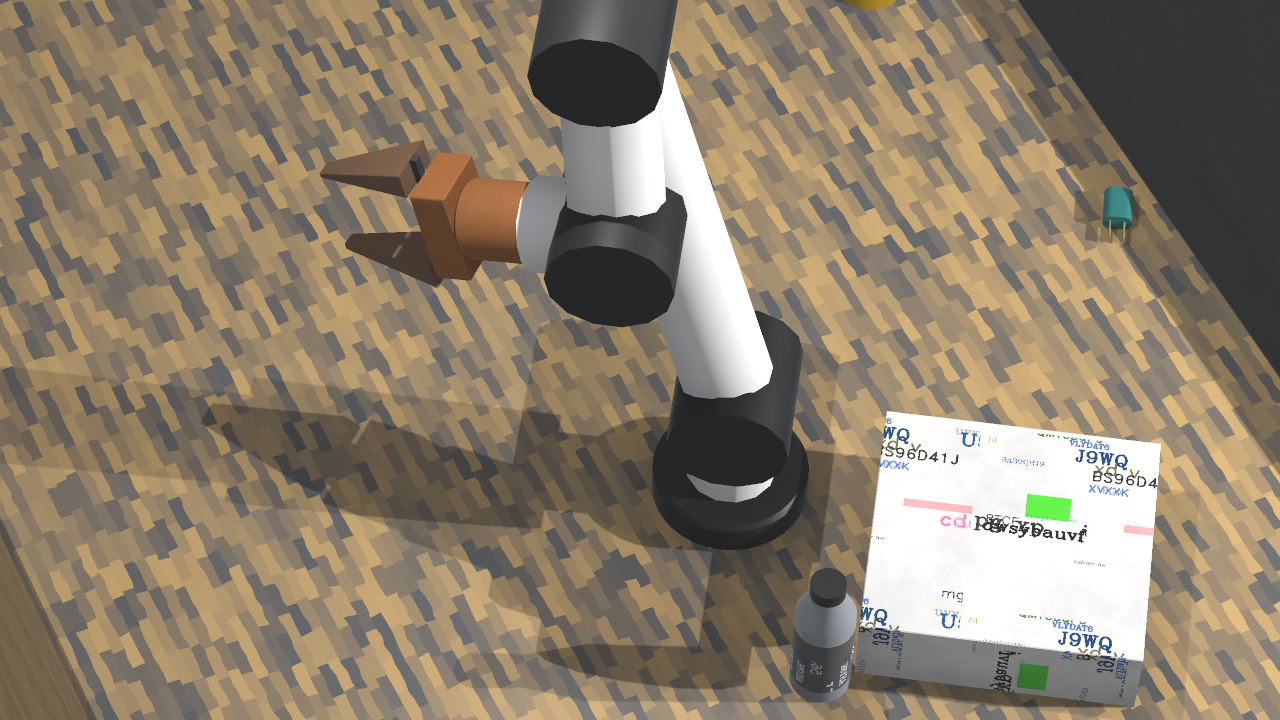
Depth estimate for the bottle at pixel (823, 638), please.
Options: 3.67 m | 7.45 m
3.67 m
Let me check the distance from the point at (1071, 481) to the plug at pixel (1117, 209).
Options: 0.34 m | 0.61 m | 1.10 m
0.34 m
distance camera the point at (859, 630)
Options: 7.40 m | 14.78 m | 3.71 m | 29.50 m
3.71 m
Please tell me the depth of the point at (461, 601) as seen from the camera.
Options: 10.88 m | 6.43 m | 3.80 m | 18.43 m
3.80 m
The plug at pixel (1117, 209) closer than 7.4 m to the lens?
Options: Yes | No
Yes
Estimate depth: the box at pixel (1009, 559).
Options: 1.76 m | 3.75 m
3.75 m
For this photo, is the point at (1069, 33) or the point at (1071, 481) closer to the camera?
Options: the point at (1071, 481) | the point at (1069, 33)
the point at (1071, 481)
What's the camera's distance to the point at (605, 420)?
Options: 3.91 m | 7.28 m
3.91 m
